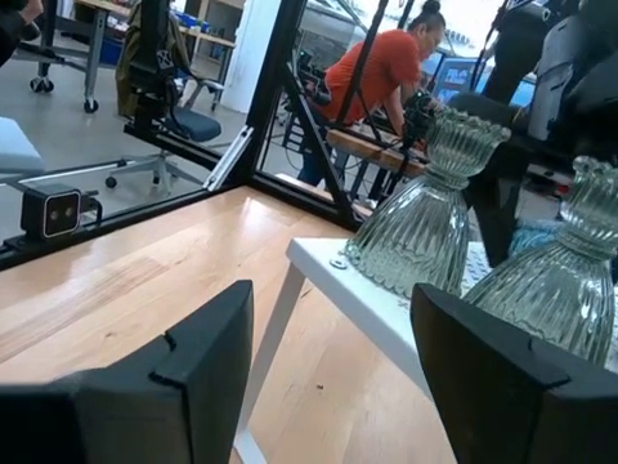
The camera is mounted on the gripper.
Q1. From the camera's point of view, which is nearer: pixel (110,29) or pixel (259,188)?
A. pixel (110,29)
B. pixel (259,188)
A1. B

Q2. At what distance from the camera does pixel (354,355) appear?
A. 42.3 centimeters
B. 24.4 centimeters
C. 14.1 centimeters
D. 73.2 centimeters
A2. A

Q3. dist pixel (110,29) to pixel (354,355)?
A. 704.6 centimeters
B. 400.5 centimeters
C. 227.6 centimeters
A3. B

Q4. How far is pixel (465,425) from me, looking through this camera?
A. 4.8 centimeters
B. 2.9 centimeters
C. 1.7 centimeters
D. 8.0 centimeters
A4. D

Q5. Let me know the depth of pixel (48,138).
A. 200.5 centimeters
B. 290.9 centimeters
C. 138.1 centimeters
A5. B

